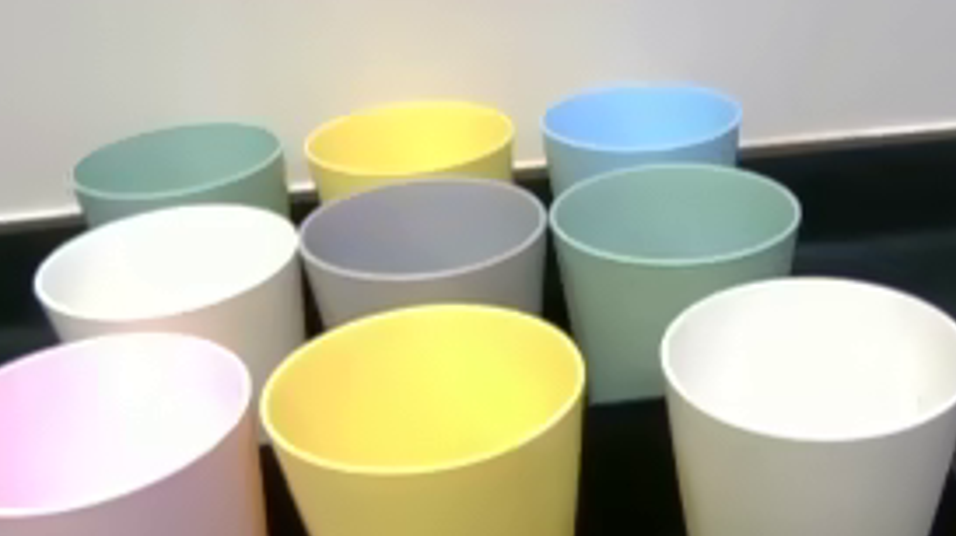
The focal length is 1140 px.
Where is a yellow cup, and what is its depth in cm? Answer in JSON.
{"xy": [425, 404], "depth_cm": 29.7}
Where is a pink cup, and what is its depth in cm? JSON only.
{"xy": [82, 464], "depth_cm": 28.1}
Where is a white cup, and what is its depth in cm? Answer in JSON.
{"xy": [821, 369], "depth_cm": 29.8}
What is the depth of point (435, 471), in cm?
23.6
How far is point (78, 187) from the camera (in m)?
0.376
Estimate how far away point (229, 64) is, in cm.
43.6
